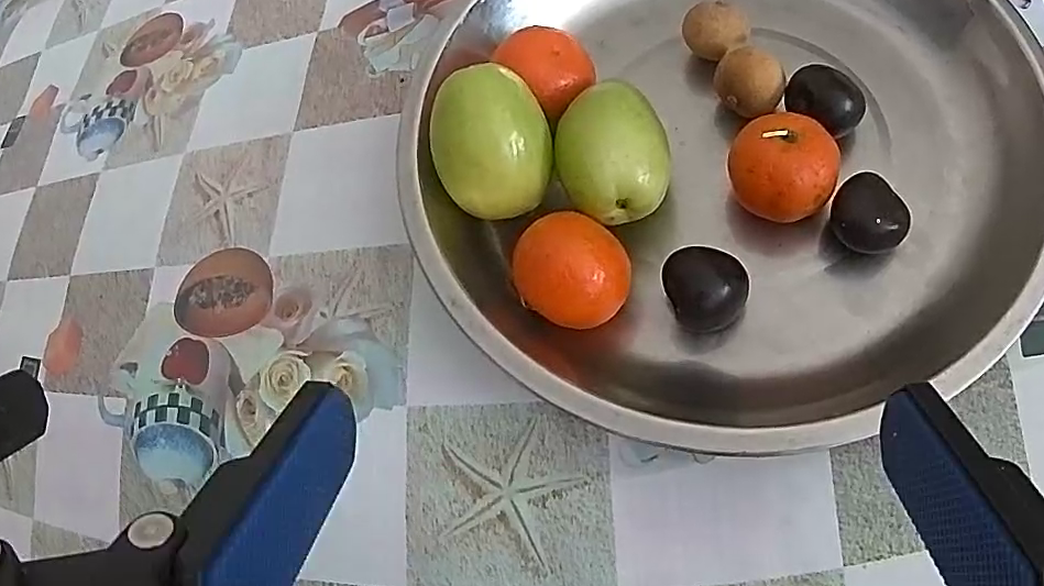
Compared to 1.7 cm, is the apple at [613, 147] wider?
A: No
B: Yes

B

